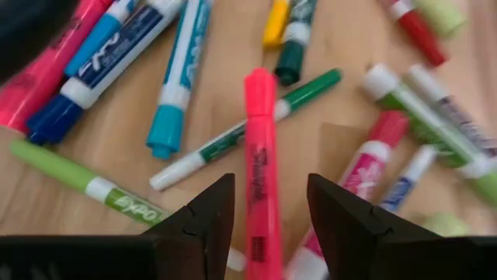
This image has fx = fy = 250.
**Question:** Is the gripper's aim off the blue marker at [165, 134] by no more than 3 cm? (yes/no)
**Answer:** no

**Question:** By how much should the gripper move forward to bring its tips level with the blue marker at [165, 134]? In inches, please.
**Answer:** around 1.2 in

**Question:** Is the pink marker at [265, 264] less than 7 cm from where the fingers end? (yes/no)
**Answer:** yes

